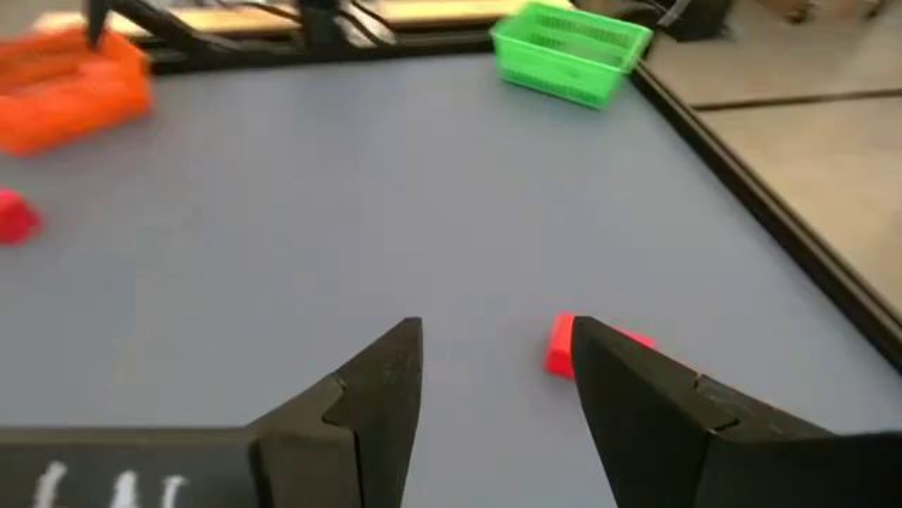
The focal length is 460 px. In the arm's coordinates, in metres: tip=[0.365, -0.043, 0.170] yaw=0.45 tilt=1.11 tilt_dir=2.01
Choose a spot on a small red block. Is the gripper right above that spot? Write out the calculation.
Small red block: at (20, 219)
Going straight down, the gripper lands: below the image
Offset right in the image ≈ -0.334 m
Offset up in the image ≈ 0.190 m
Image right, in the arm's axes = (cos(yaw), sin(yaw)) = (cos(0.45), sin(0.45)) = (0.900, 0.435)
Image up, in the arm's axes = (-sin(yaw), cos(yaw)) = (-0.435, 0.900)
Move = offset right · image right + offset up · image up = -0.334 · (0.900, 0.435) + 0.190 · (-0.435, 0.900) = (-0.383, 0.026) m
New position = tip + move = (0.365, -0.043) + (-0.383, 0.026) = (-0.018, -0.017) m
Length of the move = √((-0.383)² + 0.026²) = 0.384 m
Lined up (within 0.02 m)? 0.384 ≥ 0.02, so no
